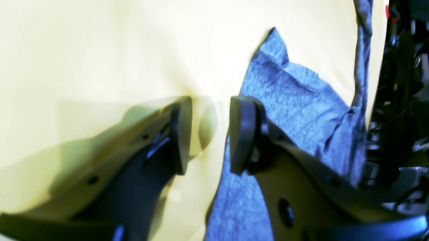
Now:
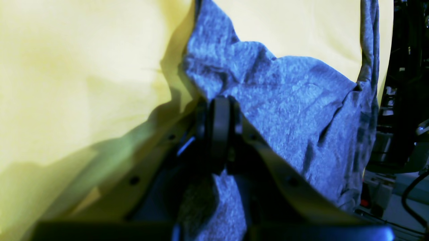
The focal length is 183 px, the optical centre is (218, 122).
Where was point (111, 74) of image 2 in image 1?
[233, 64]
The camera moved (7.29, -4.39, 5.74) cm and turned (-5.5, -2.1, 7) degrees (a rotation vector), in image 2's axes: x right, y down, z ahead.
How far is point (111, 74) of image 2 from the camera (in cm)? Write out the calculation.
Match in image 1: (233, 64)
Lens distortion: small
Corrected for the turn = (233, 64) rotated by (5.5, 2.1, -7) degrees = (232, 42)
Parallax in x = 232 − 111 = 121 px
Pixels from centre = 232 − 218 = 14 px
Depth = (focal length × move right − pixels from centre × move ahead) / parallax = (183 × 7.29 − 14 × 5.74) / 121 = (1334.07 − 80.36) / 121 = 1253.71 / 121 = 10.4 cm
